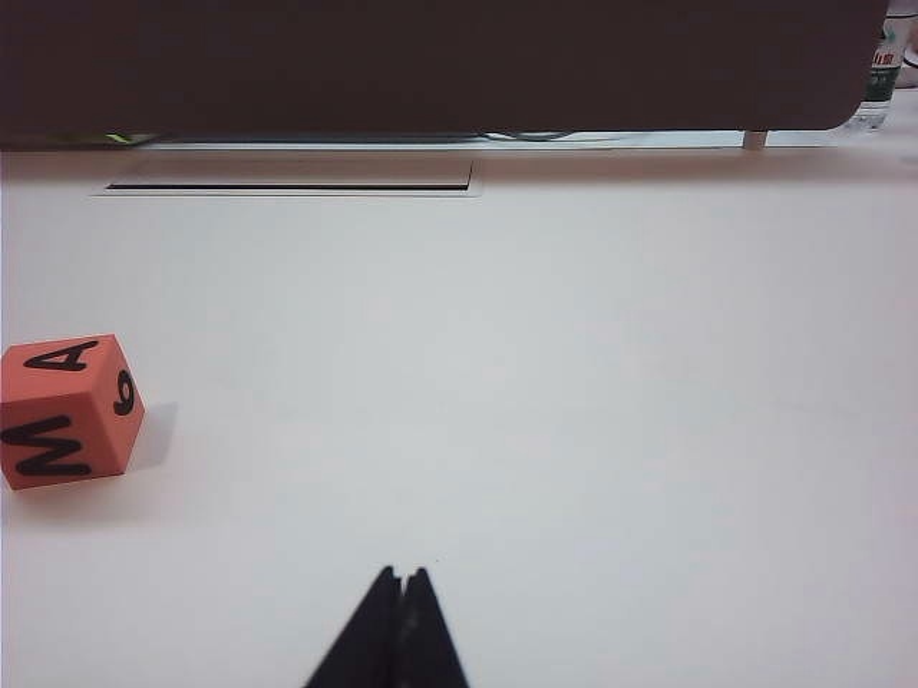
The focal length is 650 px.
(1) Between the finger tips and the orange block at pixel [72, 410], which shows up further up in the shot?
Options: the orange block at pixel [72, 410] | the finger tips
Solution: the orange block at pixel [72, 410]
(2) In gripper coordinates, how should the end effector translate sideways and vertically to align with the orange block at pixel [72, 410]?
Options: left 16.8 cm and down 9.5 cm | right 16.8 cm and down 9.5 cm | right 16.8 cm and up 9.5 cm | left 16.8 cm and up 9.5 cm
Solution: left 16.8 cm and down 9.5 cm
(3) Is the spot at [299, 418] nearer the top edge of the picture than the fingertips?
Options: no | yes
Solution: yes
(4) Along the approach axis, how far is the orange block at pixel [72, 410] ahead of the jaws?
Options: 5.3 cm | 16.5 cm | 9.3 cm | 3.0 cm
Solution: 16.5 cm
